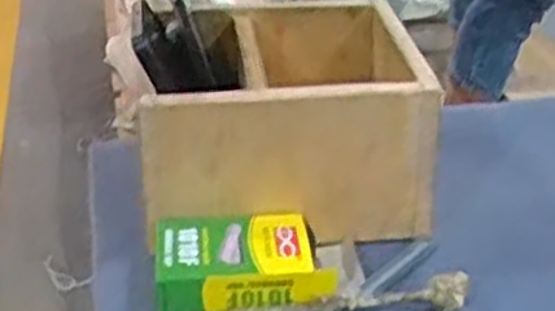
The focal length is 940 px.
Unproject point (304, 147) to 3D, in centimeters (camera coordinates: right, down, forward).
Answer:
(2.0, -0.6, 69.0)

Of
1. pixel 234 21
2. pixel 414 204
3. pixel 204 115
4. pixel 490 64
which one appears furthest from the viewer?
pixel 490 64

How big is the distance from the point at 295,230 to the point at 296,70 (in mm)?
197

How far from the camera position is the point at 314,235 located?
0.721 meters

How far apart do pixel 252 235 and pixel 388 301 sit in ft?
0.363

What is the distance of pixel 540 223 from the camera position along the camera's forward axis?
778 millimetres

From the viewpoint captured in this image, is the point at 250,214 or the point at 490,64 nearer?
the point at 250,214

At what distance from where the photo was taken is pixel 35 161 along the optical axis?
2345 millimetres

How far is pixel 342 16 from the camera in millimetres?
817

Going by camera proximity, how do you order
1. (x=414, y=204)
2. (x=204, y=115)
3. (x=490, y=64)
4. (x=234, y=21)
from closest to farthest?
(x=204, y=115)
(x=414, y=204)
(x=234, y=21)
(x=490, y=64)

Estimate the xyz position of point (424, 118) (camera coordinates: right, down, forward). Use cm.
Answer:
(10.9, -2.7, 69.6)

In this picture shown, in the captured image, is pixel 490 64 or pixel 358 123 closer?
pixel 358 123

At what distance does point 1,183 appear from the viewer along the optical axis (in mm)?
2241

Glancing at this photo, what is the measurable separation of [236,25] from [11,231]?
1.357 metres

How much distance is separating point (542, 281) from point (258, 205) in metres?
0.224

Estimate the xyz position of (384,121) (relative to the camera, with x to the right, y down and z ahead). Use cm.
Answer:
(7.9, -2.5, 69.3)

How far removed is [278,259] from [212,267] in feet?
0.152

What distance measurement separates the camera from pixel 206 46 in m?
0.829

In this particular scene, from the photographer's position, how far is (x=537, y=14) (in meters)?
1.430

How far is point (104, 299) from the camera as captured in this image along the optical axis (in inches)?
27.08

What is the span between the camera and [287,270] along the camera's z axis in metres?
0.658

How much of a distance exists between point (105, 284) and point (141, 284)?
27mm

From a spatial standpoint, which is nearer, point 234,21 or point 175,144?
point 175,144
